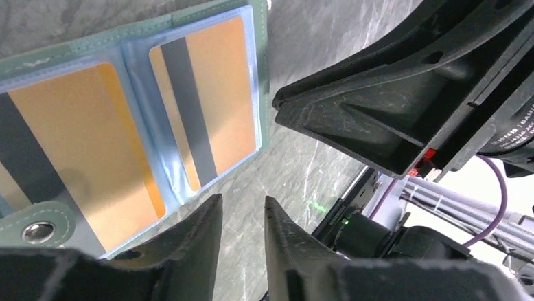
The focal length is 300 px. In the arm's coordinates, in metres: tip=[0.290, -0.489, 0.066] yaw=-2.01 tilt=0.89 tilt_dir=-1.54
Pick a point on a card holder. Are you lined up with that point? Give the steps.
Card holder: pixel (107, 133)
Going straight down, the gripper lands at: (188, 169)
Gap right in the image ≈ -0.039 m
Gap up in the image ≈ 0.037 m
Image right, in the arm's axes = (cos(yaw), sin(yaw)) = (cos(-2.01), sin(-2.01)) = (-0.425, -0.905)
Image up, in the arm's axes = (-sin(yaw), cos(yaw)) = (0.905, -0.425)
Move = gap right * image right + gap up * image up = -0.039 * (-0.425, -0.905) + 0.037 * (0.905, -0.425) = (0.050, 0.020) m
Target = tip + move = (0.290, -0.489) + (0.050, 0.020) = (0.340, -0.469) m
Distance to move = sqrt(0.050^2 + 0.020^2) = 0.054 m
Lined up (within 0.02 m)? 0.054 >= 0.02, so no
